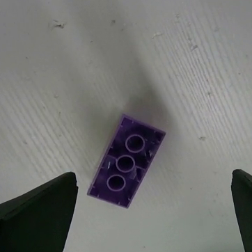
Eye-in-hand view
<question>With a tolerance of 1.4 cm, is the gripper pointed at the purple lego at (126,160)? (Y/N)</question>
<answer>N</answer>
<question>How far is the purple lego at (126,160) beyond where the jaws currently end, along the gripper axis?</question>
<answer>approx. 3.2 cm</answer>
